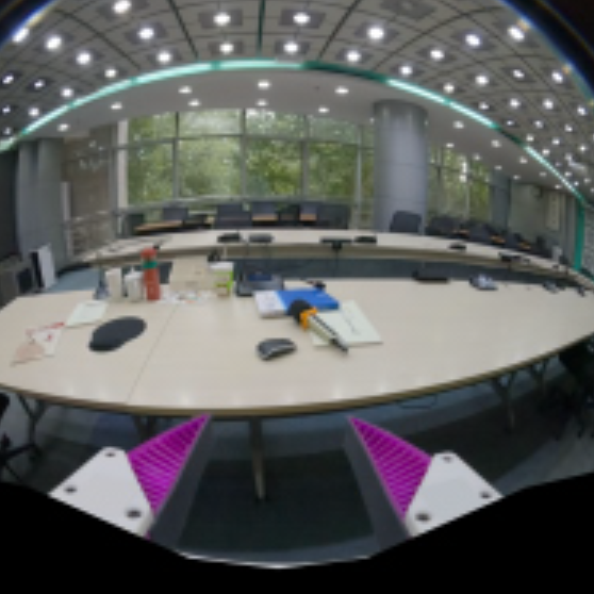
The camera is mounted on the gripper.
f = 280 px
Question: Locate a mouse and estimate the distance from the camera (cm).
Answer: <276, 349>, 73 centimeters

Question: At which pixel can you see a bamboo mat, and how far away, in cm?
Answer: not found

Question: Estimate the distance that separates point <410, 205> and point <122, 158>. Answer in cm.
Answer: 568

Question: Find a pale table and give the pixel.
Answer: <400, 349>

